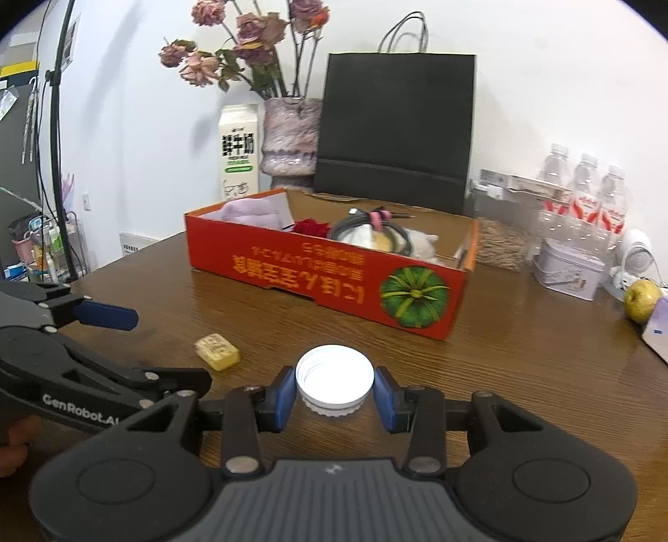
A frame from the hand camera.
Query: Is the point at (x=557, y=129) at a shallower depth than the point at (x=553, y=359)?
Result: nope
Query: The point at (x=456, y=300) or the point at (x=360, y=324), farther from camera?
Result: Comparing the point at (x=456, y=300) with the point at (x=360, y=324), the object at greater depth is the point at (x=360, y=324).
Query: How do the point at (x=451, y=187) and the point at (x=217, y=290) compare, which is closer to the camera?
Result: Of the point at (x=451, y=187) and the point at (x=217, y=290), the camera is closer to the point at (x=217, y=290).
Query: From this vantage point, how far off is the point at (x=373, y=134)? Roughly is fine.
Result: Looking through the camera, the point at (x=373, y=134) is about 43 centimetres away.
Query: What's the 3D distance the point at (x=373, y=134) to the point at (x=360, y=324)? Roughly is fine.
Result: Going straight from the point at (x=373, y=134) to the point at (x=360, y=324) covers 32 centimetres.
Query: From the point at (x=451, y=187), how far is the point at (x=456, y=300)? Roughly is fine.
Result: Measured in 3D, the distance from the point at (x=451, y=187) to the point at (x=456, y=300) is 25 centimetres.
